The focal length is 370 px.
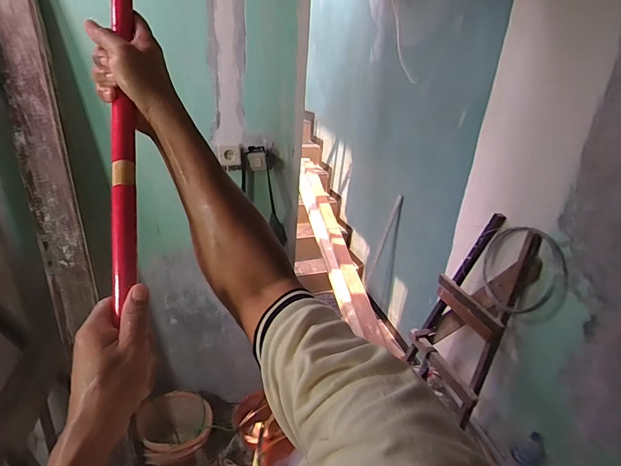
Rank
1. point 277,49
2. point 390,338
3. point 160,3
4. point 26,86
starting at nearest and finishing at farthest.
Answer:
point 26,86 < point 160,3 < point 277,49 < point 390,338

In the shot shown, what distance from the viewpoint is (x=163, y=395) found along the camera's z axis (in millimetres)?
1627

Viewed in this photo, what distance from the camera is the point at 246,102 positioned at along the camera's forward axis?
4.307 ft

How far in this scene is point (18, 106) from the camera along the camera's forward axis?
1.031m

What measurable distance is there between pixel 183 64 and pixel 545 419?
1.988m

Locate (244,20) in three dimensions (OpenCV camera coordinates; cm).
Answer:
(-21.4, -68.3, 120.2)

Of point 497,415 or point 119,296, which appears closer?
point 119,296

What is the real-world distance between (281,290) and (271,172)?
1069 mm

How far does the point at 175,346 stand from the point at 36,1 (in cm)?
131.6

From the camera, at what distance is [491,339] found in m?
1.632

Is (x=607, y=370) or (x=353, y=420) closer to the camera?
(x=353, y=420)

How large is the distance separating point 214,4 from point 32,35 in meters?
0.510

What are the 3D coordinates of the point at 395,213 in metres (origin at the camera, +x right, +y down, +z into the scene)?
(0.636, -0.146, 2.801)

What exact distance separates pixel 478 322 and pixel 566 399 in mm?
426

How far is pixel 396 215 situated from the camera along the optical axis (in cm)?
279.3

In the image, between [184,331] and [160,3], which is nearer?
[160,3]

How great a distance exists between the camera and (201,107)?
4.188 feet

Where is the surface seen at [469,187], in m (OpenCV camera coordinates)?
(0.819, -0.234, 1.929)

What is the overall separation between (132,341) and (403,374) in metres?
0.247

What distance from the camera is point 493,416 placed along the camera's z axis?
1.814m

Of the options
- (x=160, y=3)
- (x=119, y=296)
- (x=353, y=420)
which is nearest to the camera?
(x=353, y=420)

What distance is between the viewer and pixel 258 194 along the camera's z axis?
4.666 feet

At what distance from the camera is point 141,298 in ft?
1.237
